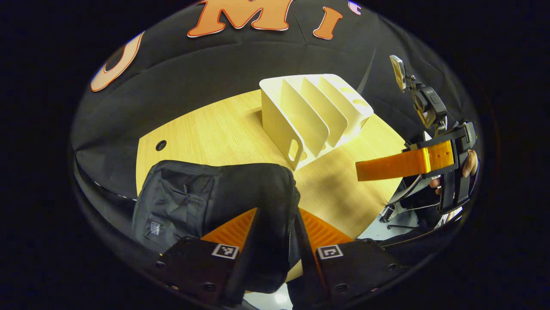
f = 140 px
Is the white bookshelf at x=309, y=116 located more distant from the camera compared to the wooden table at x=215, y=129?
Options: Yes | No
No
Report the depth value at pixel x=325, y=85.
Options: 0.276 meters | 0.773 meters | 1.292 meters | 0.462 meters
0.462 meters
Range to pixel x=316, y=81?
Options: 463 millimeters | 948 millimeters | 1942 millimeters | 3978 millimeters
463 millimeters
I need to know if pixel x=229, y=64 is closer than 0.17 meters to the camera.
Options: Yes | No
No
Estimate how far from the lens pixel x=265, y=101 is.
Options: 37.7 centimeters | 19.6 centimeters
37.7 centimeters
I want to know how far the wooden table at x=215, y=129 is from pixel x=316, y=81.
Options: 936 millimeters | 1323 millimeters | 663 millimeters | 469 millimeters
469 millimeters
